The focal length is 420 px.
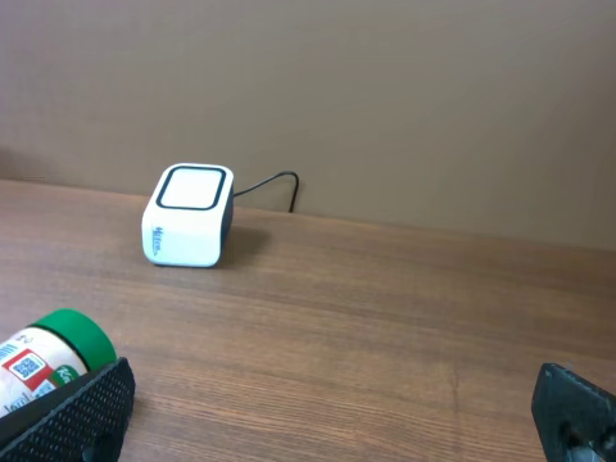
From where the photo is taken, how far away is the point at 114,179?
2.245 feet

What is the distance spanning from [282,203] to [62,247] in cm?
29.6

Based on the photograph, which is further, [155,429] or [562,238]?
[562,238]

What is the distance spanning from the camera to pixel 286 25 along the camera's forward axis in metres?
0.534

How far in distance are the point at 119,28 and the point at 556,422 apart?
2.168 ft

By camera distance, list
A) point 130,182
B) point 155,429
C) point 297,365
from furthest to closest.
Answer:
point 130,182, point 297,365, point 155,429

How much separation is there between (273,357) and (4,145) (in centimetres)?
61.6

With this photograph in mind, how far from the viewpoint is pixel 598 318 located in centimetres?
43.3

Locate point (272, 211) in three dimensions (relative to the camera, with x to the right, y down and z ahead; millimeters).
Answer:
(-53, -31, 650)

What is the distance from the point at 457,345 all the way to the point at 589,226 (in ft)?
1.131

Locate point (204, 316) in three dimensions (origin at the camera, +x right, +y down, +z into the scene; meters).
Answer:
(-0.100, 0.083, 0.413)

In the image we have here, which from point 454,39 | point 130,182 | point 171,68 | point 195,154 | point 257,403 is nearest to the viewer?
point 257,403

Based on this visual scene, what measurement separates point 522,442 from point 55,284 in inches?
18.21

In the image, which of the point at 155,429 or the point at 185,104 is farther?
the point at 185,104

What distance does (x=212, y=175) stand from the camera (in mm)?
529

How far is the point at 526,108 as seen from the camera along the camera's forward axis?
521 mm

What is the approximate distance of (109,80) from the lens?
61.2 centimetres

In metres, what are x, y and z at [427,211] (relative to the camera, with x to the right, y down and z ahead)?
(0.179, -0.030, 0.609)

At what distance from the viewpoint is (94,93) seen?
0.626 metres

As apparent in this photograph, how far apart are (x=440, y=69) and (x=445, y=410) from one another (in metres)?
0.406

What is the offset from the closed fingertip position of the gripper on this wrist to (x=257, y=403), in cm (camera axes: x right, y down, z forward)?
(-4.4, 9.7, 22.5)

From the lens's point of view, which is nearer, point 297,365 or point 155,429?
point 155,429

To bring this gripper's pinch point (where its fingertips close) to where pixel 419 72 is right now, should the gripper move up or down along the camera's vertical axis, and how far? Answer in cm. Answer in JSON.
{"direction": "up", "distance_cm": 23.9}

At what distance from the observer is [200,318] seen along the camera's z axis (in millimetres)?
410

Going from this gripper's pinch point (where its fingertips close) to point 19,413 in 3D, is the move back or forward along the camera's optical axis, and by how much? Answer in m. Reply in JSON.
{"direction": "back", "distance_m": 0.025}

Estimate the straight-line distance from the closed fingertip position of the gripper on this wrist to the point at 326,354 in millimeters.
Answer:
287

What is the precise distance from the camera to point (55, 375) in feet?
0.883
